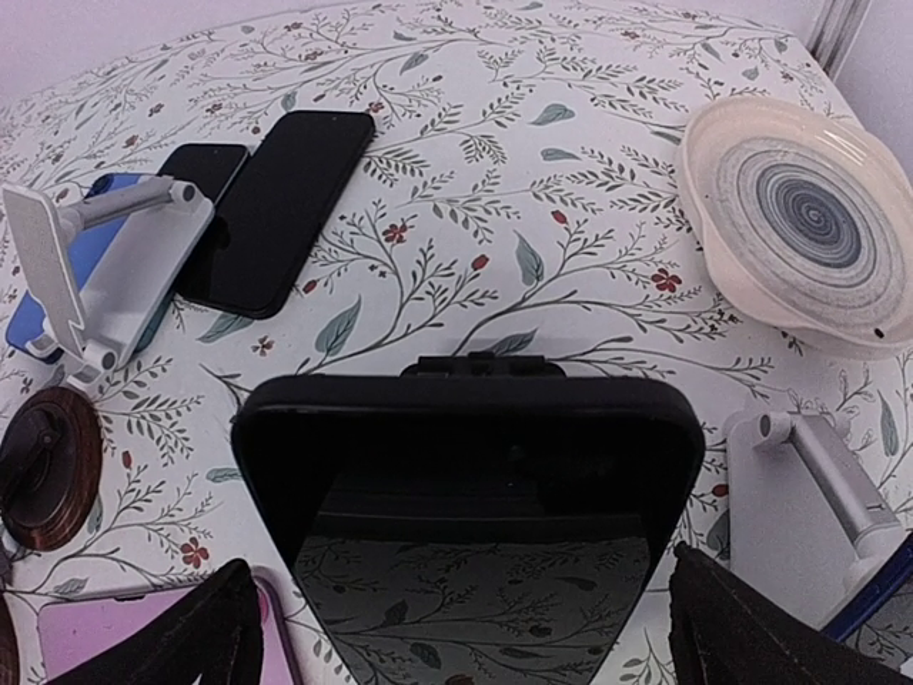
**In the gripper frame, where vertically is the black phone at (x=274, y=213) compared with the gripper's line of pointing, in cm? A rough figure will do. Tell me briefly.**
Around 4 centimetres up, I think.

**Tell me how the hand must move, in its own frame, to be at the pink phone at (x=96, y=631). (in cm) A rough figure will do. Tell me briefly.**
You'd move 17 centimetres left, 10 centimetres down and 2 centimetres forward.

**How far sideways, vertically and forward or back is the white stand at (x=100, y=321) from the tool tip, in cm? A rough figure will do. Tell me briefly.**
Shift 19 centimetres left, 1 centimetre up and 14 centimetres forward.

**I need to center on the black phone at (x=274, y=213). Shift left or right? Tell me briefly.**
For the black phone at (x=274, y=213), it's left.

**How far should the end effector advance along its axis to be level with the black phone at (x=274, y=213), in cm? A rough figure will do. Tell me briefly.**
19 centimetres from the fingertips.

